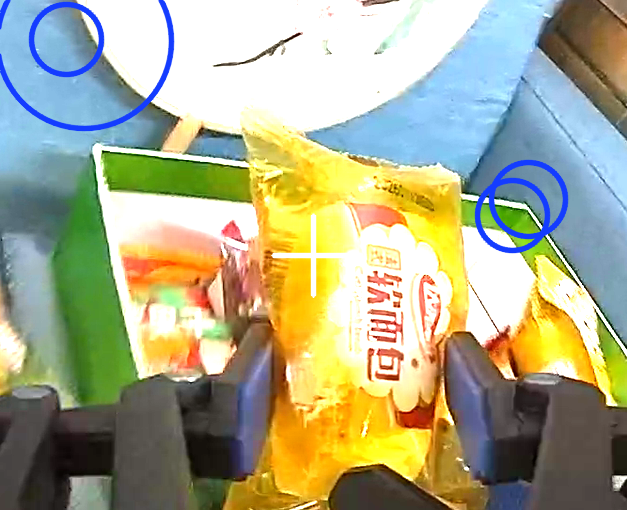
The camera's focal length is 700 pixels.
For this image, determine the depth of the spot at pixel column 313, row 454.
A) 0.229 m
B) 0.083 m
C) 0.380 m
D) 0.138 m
D
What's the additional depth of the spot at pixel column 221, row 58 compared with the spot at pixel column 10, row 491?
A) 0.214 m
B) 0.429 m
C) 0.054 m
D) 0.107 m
A
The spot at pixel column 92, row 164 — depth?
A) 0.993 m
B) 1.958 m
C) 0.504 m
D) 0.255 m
D
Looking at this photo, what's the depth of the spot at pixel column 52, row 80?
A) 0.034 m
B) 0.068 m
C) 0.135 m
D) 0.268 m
D
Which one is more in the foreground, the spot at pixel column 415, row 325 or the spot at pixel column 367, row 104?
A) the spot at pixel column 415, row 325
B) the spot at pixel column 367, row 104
A
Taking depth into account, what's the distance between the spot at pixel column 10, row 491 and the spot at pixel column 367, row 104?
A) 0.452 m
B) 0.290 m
B
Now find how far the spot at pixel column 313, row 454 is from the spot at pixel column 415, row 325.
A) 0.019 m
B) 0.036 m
B
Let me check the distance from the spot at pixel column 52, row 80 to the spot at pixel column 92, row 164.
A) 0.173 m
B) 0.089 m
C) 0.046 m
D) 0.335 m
C
